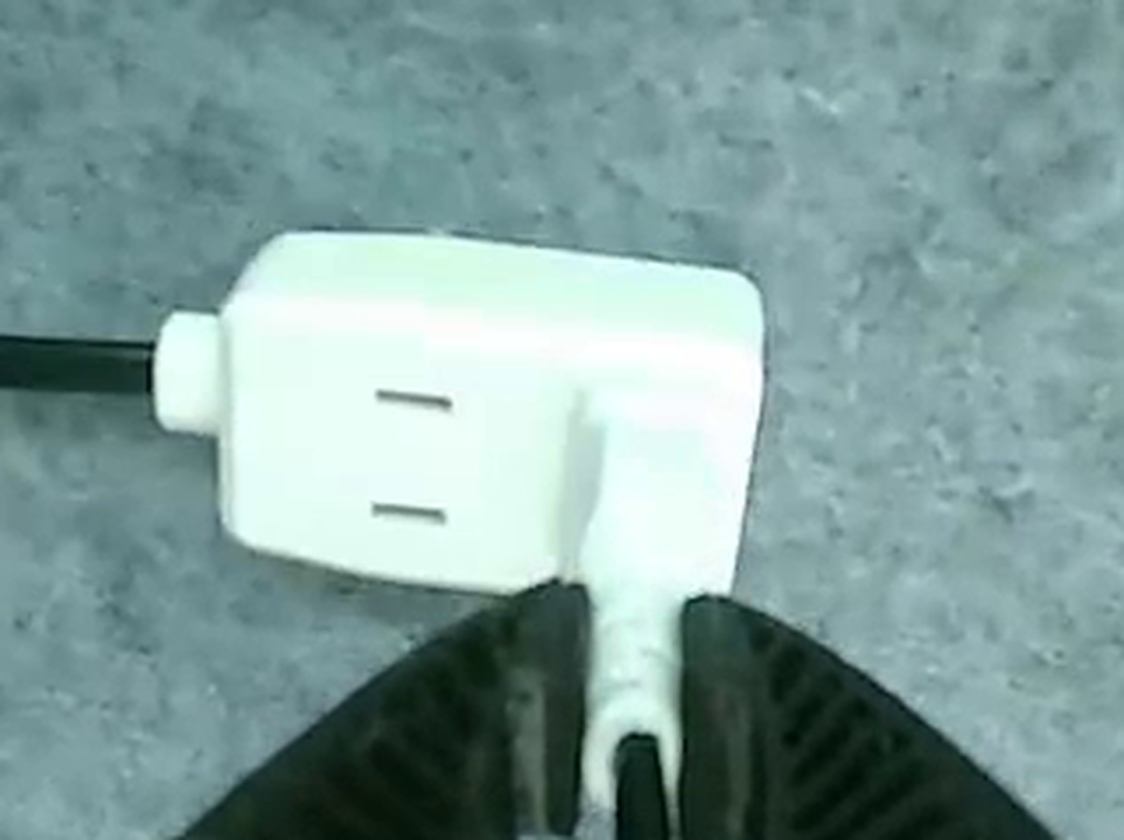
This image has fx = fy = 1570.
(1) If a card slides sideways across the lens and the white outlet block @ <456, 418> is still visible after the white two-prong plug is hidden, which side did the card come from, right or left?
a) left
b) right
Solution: b
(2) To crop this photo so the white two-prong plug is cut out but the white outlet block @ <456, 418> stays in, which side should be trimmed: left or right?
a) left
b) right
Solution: b
